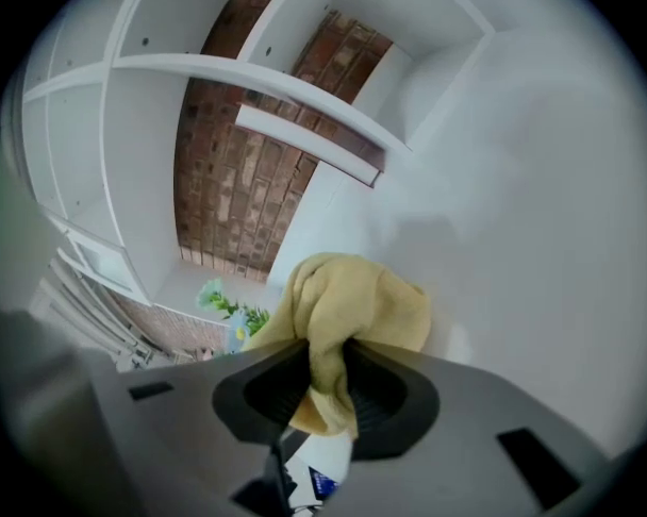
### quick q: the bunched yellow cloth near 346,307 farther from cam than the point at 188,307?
No.

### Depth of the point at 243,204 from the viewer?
Roughly 54.6 cm from the viewpoint.

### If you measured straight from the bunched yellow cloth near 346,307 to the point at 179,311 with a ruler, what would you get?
Approximately 69.2 cm.

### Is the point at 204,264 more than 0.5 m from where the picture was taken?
Yes.

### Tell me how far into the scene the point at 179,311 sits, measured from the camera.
Somewhere near 47.1 cm.

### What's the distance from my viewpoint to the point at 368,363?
7.4 cm, roughly.

